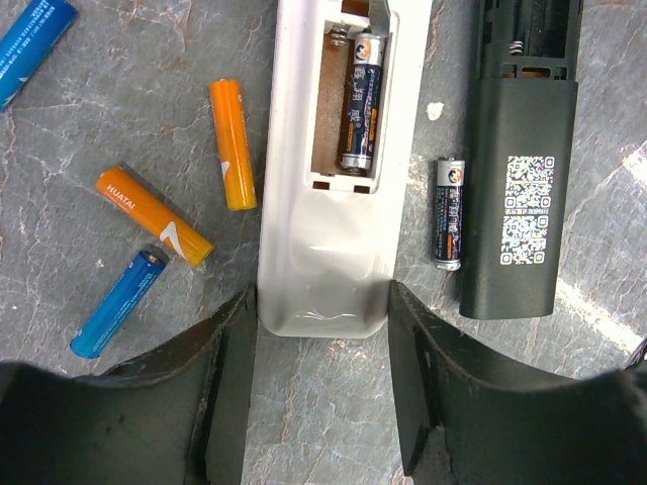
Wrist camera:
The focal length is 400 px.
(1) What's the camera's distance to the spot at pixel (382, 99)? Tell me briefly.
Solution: Depth: 128 millimeters.
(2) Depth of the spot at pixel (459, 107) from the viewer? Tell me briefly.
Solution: 151 millimeters, roughly.
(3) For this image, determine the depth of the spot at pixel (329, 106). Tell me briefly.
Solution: About 131 millimeters.
